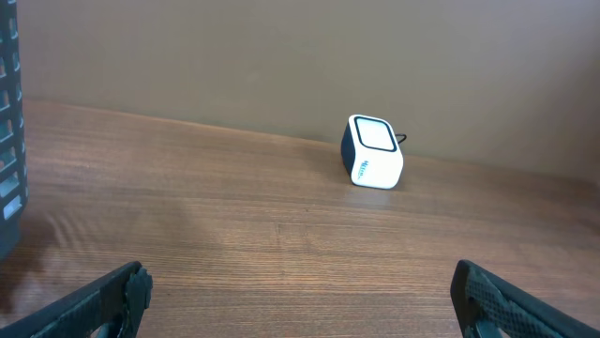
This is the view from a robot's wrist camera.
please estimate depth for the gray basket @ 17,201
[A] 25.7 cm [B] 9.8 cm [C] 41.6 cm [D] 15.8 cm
A
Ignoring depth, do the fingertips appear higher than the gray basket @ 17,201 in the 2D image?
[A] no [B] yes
A
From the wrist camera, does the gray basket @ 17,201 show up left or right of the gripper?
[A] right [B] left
B
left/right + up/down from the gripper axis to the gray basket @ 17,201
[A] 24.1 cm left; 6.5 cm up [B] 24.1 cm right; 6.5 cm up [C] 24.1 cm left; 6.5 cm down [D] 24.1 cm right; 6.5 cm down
C
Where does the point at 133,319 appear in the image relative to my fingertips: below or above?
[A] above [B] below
B
